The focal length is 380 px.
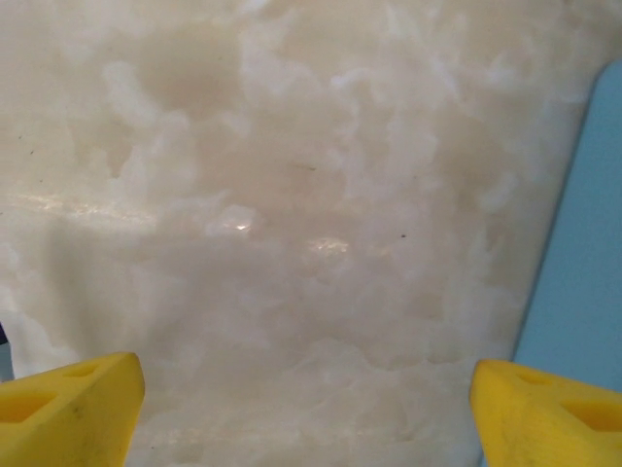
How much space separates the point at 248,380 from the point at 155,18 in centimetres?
15.0

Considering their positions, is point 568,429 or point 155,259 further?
point 155,259

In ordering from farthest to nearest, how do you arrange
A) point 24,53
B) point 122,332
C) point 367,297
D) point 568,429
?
point 367,297, point 122,332, point 24,53, point 568,429

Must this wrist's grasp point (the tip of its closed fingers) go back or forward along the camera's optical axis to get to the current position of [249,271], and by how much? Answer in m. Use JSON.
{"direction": "forward", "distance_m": 0.069}

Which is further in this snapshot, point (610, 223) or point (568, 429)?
point (610, 223)

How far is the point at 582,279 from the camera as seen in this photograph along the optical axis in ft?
0.577

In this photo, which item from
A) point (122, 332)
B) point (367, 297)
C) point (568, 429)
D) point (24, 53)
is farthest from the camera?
point (367, 297)

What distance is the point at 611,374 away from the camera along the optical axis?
0.501 feet

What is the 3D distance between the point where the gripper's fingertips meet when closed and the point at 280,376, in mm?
86

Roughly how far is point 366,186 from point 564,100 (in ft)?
0.389

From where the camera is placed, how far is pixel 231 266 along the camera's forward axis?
0.160 metres

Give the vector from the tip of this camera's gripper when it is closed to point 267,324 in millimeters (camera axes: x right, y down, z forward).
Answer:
(-17, 4, 75)

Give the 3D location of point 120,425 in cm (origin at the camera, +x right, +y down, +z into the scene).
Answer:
(-4.2, 4.4, 8.7)

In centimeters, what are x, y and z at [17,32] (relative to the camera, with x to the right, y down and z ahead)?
(-9.7, -6.9, 12.8)

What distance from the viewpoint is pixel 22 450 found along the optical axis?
5.8 centimetres

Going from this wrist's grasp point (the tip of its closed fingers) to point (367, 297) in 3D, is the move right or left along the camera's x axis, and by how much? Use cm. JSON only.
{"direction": "right", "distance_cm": 2.9}

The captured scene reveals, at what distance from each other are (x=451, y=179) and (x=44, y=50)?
0.173 meters

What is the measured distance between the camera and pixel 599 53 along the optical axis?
0.645 feet

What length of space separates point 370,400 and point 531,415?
0.419ft

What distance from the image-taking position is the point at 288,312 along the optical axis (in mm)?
170

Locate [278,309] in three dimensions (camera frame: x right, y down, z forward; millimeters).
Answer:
(-11, 32, 169)

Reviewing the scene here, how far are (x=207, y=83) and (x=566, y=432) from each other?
0.148m

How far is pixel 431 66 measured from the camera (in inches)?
6.75

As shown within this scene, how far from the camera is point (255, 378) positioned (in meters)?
0.170

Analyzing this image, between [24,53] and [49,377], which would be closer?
[49,377]

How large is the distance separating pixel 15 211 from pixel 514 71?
223 millimetres

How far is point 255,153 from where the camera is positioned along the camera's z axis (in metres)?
0.156
